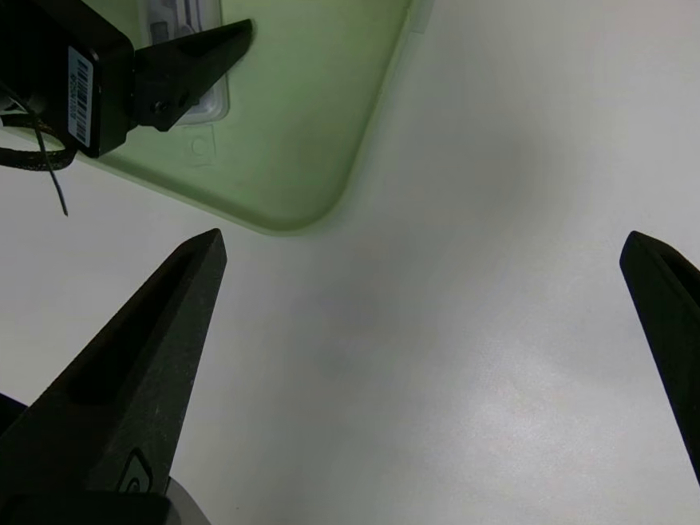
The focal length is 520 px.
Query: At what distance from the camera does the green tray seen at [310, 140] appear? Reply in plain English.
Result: 247 mm, roughly.
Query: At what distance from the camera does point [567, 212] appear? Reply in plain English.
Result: 227 mm, roughly.
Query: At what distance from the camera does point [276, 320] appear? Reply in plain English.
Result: 258 mm, roughly.
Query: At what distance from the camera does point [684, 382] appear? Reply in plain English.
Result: 85 mm, roughly.
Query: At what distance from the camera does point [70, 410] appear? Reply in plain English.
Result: 72 mm, roughly.
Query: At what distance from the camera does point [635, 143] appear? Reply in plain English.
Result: 219 mm, roughly.
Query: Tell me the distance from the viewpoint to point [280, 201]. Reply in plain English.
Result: Looks like 253 mm.
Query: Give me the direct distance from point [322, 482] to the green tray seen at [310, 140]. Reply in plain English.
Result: Straight line: 169 mm.
